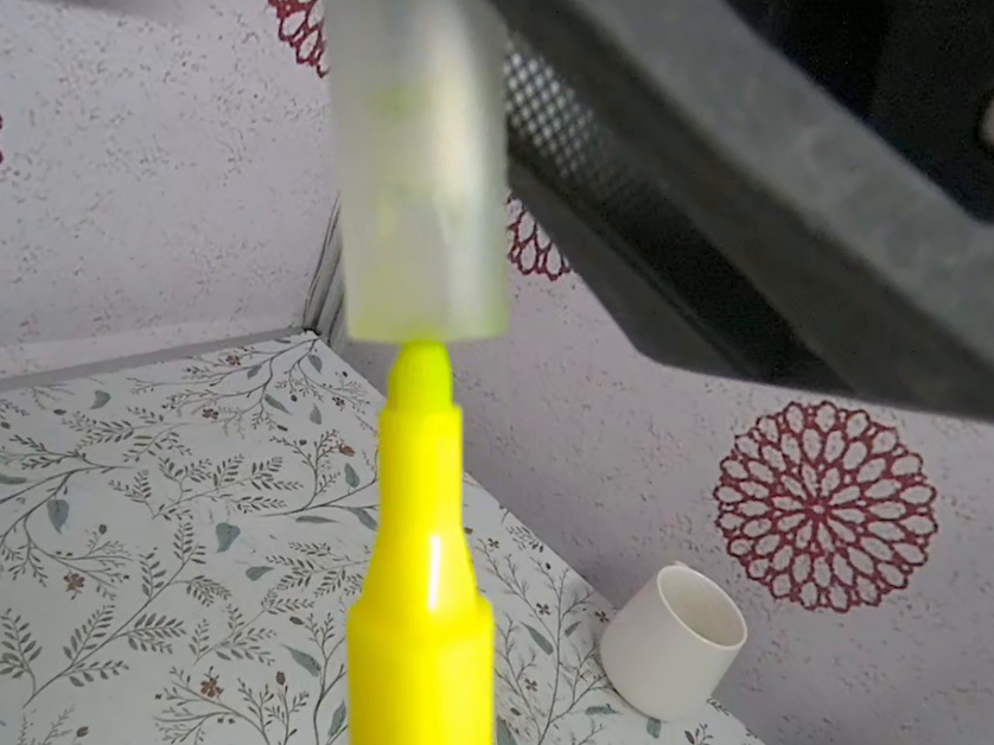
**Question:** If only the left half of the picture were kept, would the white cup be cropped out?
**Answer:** yes

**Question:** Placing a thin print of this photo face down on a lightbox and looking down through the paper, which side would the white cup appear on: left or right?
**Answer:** left

